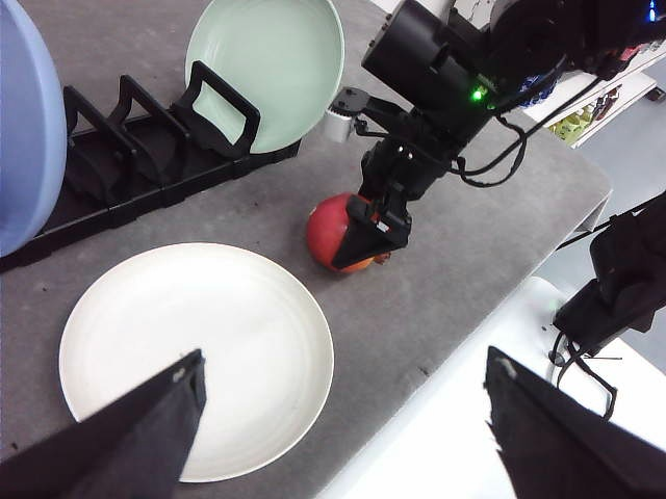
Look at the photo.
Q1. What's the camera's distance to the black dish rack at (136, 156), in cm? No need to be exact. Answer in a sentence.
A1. From where the picture was taken, the black dish rack at (136, 156) is about 41 centimetres away.

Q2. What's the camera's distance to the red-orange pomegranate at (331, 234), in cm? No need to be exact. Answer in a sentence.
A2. From where the picture was taken, the red-orange pomegranate at (331, 234) is about 46 centimetres away.

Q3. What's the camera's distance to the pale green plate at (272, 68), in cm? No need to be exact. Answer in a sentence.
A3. From where the picture was taken, the pale green plate at (272, 68) is about 55 centimetres away.

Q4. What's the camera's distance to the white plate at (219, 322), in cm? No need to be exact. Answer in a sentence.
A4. From where the picture was taken, the white plate at (219, 322) is about 41 centimetres away.

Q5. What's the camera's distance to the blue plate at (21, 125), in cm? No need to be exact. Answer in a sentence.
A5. From where the picture was taken, the blue plate at (21, 125) is about 36 centimetres away.

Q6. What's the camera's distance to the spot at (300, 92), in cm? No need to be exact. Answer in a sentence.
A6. From where the picture was taken, the spot at (300, 92) is about 54 centimetres away.

